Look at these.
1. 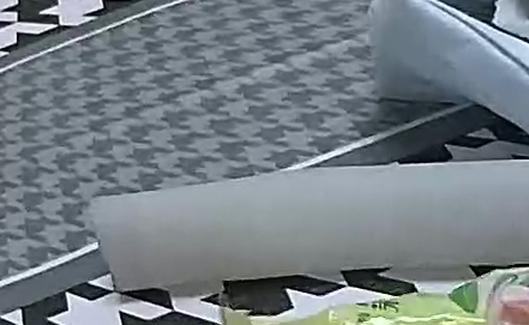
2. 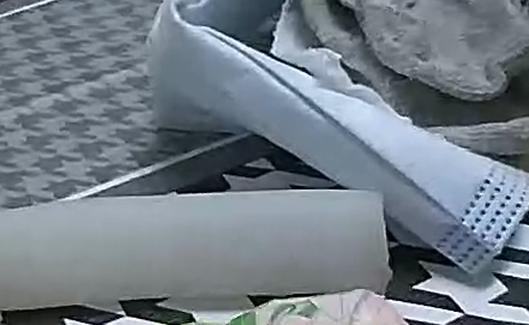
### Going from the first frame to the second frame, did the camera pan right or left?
right

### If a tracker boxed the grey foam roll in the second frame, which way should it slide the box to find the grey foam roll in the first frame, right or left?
right

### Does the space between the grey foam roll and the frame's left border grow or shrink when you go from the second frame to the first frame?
grow

